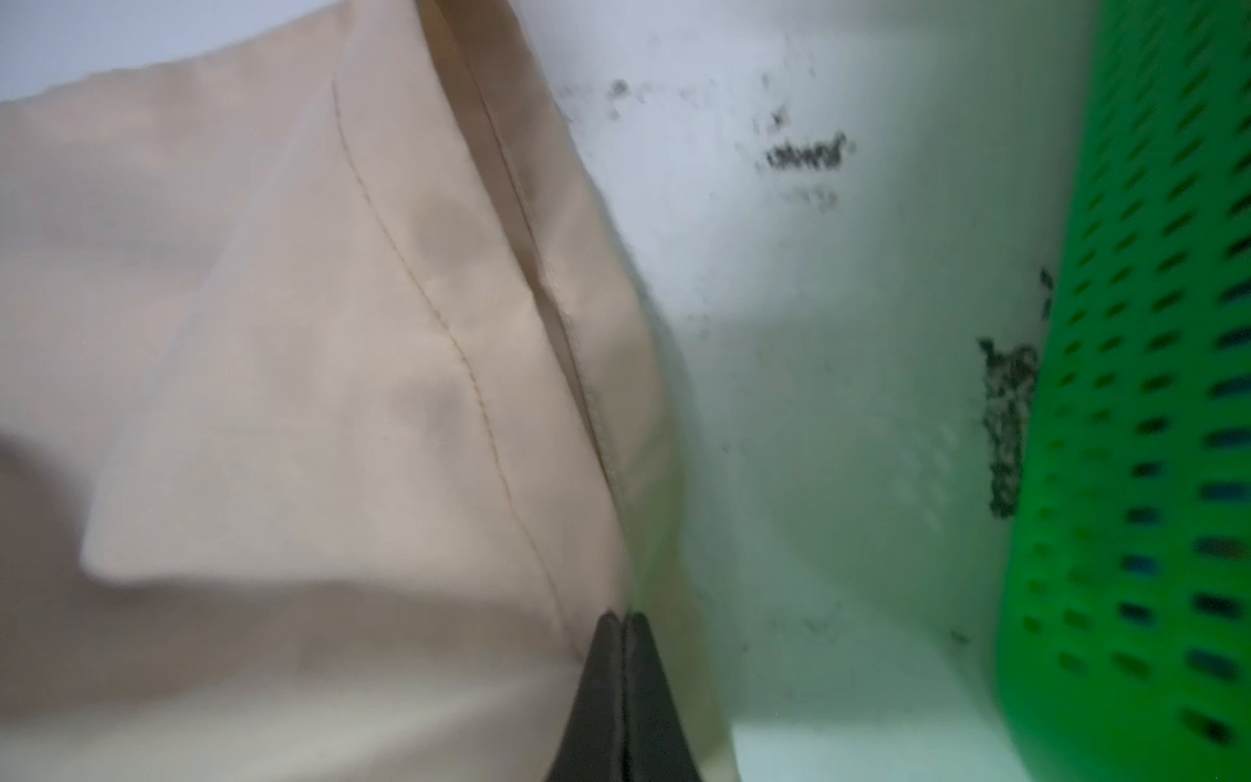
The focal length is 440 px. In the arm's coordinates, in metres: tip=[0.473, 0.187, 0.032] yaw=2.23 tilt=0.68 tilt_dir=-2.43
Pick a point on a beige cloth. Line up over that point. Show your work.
Beige cloth: pixel (384, 481)
Going straight down, the gripper lands at: (621, 610)
Gap right in the image: about -0.054 m
Gap up in the image: about 0.030 m
Image right, in the arm's axes = (cos(yaw), sin(yaw)) = (cos(2.23), sin(2.23)) = (-0.612, 0.790)
Image up, in the arm's axes = (-sin(yaw), cos(yaw)) = (-0.790, -0.612)
Move = gap right * image right + gap up * image up = -0.054 * (-0.612, 0.790) + 0.030 * (-0.790, -0.612) = (0.009, -0.061) m
Target = tip + move = (0.473, 0.187) + (0.009, -0.061) = (0.482, 0.126) m
Distance to move = sqrt(0.009^2 + (-0.061)^2) = 0.062 m
Lined up already (within 0.02 m)? 0.062 >= 0.02, so no
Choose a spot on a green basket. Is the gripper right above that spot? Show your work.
Green basket: pixel (1127, 607)
Going straight down, the gripper lands at: (621, 610)
Gap right in the image: about 0.095 m
Gap up in the image: about 0.009 m
Image right, in the arm's axes = (cos(yaw), sin(yaw)) = (cos(2.23), sin(2.23)) = (-0.612, 0.790)
Image up, in the arm's axes = (-sin(yaw), cos(yaw)) = (-0.790, -0.612)
Move = gap right * image right + gap up * image up = 0.095 * (-0.612, 0.790) + 0.009 * (-0.790, -0.612) = (-0.065, 0.070) m
Target = tip + move = (0.473, 0.187) + (-0.065, 0.070) = (0.408, 0.257) m
Distance to move = sqrt((-0.065)^2 + 0.070^2) = 0.096 m
Lined up (within 0.02 m)? 0.096 >= 0.02, so no
